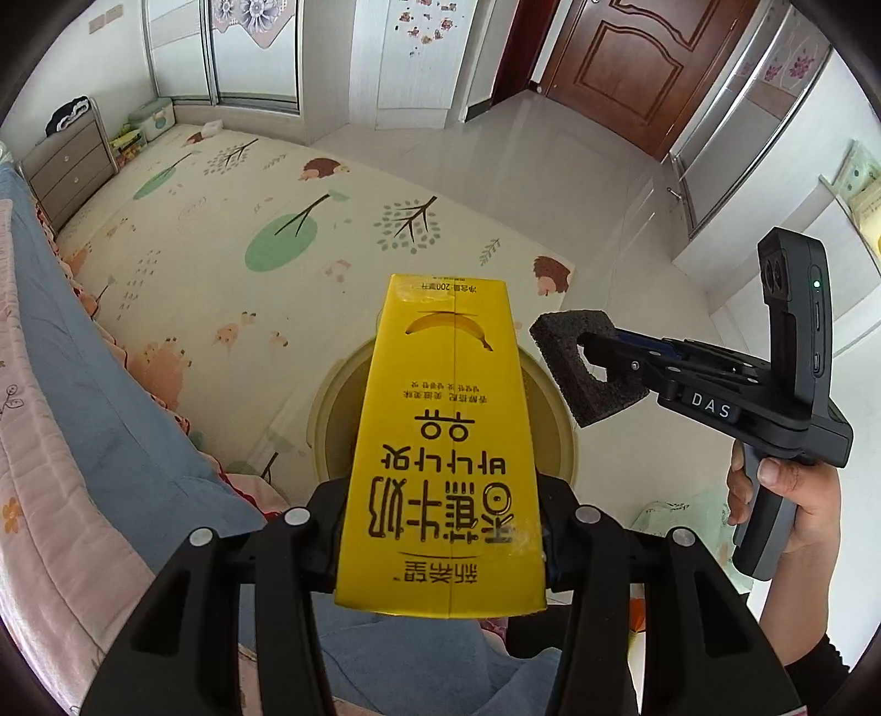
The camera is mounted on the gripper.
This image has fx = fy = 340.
The width across the yellow box works out to 46 millimeters.
